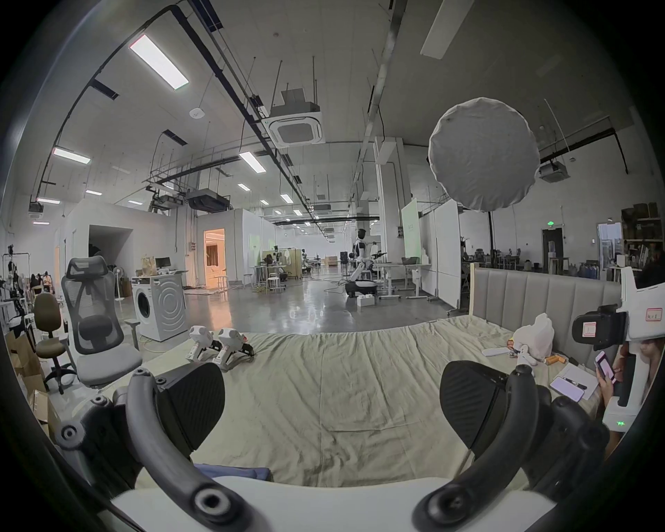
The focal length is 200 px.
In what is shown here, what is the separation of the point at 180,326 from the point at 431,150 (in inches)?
133.72

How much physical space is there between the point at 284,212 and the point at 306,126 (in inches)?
207.72

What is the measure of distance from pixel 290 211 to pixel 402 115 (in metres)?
5.58

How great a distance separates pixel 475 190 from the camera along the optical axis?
1.10 m

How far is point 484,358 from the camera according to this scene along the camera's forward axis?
64.2 cm

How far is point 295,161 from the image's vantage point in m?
7.11

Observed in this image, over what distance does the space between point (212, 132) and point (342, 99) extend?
4.02 m

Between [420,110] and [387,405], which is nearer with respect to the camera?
[387,405]

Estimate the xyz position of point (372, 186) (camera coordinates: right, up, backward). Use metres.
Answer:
(1.520, 3.131, -7.155)

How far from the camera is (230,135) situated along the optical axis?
4717 mm

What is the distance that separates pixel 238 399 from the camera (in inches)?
21.11

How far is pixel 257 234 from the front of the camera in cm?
739.9

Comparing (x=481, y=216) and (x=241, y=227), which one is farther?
(x=481, y=216)

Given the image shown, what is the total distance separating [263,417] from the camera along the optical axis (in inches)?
18.13

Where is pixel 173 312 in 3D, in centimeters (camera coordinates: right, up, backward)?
(-212.9, -60.9, -200.1)

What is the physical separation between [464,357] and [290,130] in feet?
12.65

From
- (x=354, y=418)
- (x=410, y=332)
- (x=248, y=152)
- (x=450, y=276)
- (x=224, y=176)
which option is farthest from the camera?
(x=224, y=176)

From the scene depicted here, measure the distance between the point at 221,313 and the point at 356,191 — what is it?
259.13 inches

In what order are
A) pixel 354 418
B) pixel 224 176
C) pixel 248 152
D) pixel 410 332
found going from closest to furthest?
pixel 354 418
pixel 410 332
pixel 248 152
pixel 224 176

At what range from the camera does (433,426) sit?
14.89 inches

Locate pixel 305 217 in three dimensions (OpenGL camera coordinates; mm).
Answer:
(-1134, 1991, -7800)

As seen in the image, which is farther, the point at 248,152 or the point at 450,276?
the point at 248,152

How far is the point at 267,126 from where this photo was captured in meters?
2.71
